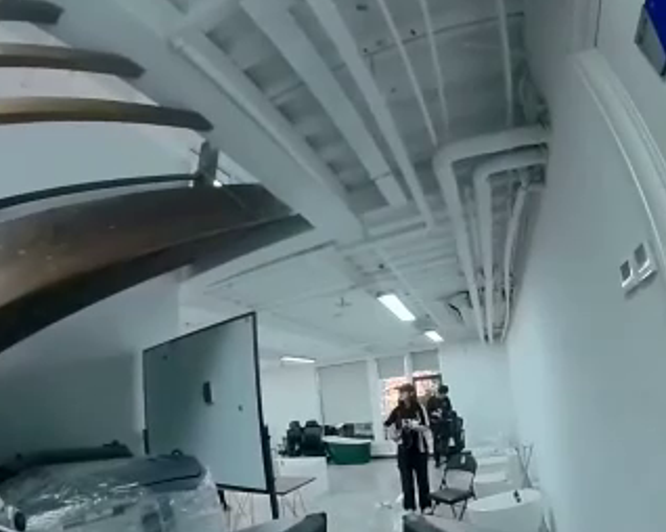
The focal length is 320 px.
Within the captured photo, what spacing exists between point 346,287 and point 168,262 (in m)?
1.733

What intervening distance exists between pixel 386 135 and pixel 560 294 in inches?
48.02

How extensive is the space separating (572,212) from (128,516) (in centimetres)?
182.8

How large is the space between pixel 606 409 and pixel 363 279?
2.587 m

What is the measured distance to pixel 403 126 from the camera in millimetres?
1719

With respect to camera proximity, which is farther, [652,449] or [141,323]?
[141,323]

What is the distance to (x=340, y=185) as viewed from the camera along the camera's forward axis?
6.862ft

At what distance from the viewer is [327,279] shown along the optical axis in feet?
10.769

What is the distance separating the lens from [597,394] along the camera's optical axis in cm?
98.4

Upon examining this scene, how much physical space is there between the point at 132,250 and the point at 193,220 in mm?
297

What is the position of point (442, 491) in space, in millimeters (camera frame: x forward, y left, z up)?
(2656, -1178, -2348)

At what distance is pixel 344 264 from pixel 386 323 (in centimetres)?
149.8

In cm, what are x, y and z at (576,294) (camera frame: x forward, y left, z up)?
(122.3, -110.5, -6.5)

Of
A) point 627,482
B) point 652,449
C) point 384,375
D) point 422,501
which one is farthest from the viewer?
point 384,375

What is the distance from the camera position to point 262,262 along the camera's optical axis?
253.2cm

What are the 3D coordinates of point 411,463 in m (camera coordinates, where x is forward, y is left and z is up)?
(3.115, -0.917, -2.277)

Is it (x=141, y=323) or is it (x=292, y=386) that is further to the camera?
(x=292, y=386)

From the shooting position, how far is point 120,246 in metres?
0.878

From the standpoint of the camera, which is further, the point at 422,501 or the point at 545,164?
the point at 422,501

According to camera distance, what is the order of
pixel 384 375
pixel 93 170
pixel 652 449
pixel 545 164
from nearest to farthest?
1. pixel 652 449
2. pixel 545 164
3. pixel 93 170
4. pixel 384 375

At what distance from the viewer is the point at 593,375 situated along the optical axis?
1038mm

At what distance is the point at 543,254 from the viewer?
178.5 centimetres

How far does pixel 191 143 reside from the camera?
10.241 feet
